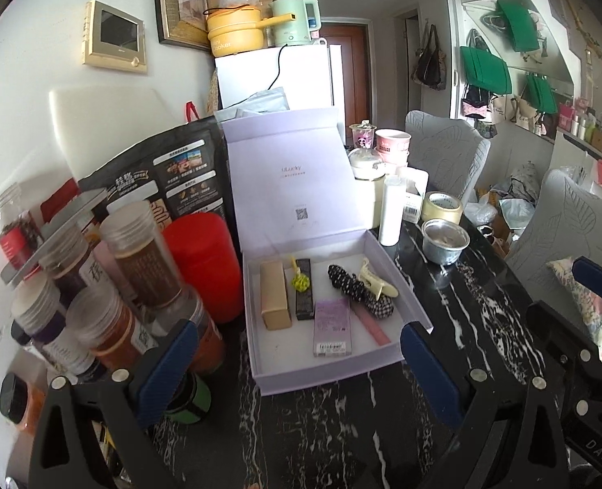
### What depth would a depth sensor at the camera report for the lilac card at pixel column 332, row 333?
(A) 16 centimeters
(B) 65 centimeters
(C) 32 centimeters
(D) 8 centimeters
C

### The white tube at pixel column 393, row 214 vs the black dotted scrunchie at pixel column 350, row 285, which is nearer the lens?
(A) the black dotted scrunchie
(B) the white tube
A

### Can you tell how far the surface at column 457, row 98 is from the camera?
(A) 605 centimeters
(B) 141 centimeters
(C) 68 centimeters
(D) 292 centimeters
B

